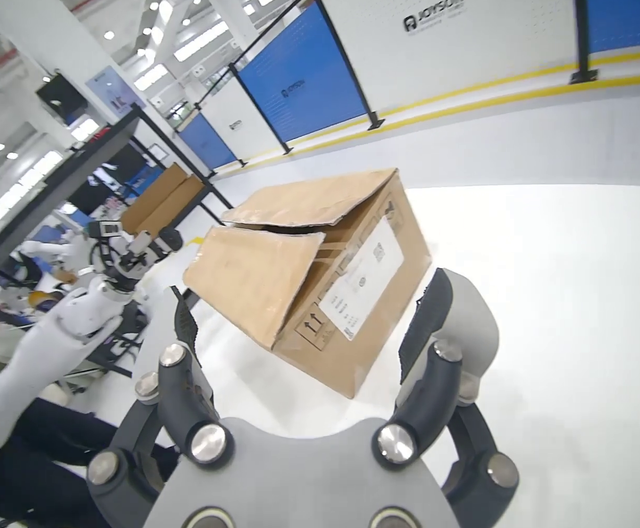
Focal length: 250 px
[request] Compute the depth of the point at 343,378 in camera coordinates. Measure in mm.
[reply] Roughly 304 millimeters
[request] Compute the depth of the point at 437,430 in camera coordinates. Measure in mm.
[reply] Roughly 62 millimeters
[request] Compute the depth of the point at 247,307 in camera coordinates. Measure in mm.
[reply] Roughly 273 millimeters
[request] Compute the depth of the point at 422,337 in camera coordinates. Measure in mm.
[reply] Roughly 84 millimeters
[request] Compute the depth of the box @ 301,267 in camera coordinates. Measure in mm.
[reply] Roughly 245 millimeters
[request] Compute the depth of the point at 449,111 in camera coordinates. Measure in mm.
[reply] Roughly 1802 millimeters
